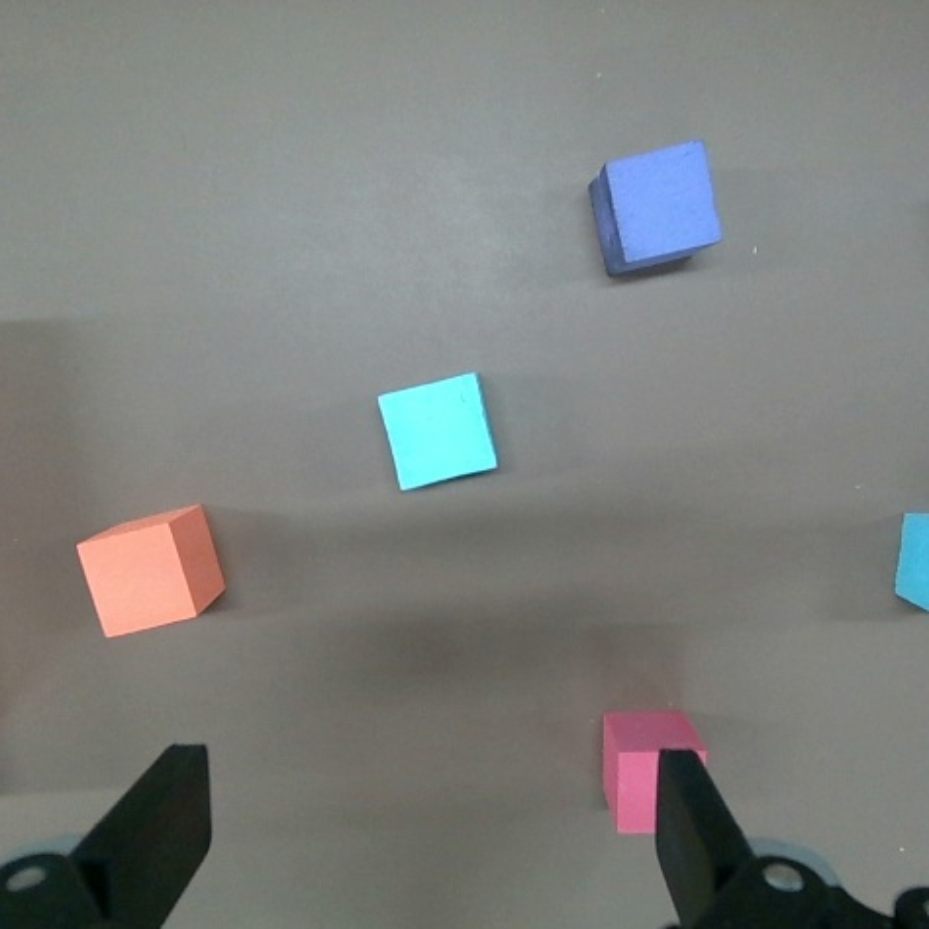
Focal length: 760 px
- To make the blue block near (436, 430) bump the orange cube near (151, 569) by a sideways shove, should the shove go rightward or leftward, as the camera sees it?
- Leftward
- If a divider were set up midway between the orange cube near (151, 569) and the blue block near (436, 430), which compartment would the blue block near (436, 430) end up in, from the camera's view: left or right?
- Right
